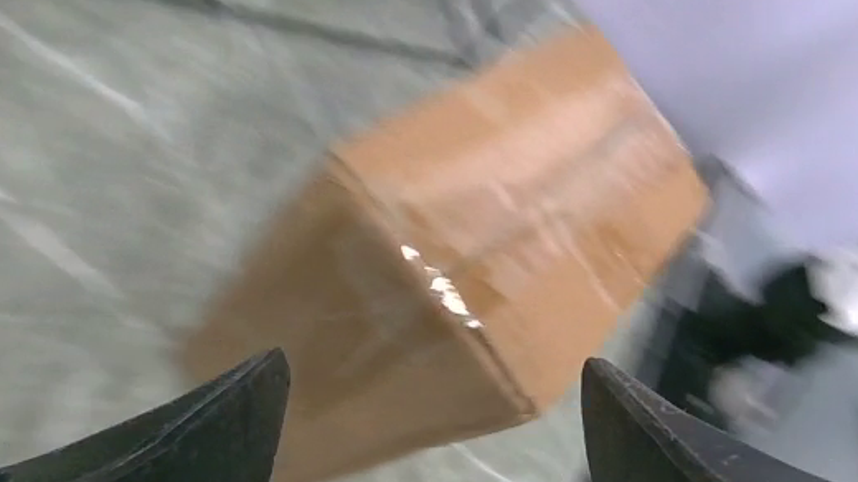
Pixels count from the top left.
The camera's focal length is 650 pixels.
Measured along the approach axis, the fingertips are short of the box @ x=471, y=243 by 2 inches.
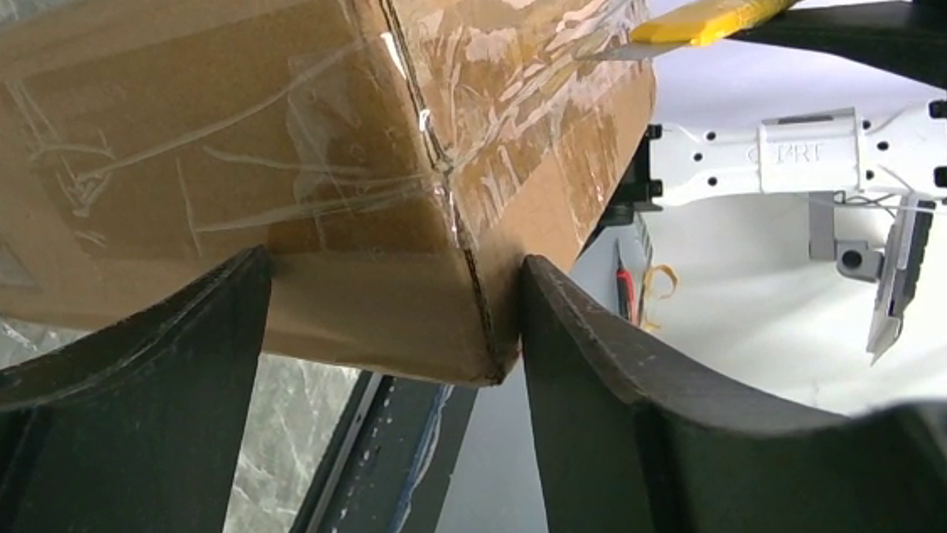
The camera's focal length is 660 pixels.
Measured along the approach axis, the fingertips are short of the yellow utility knife @ x=728, y=10 by 4 inches.
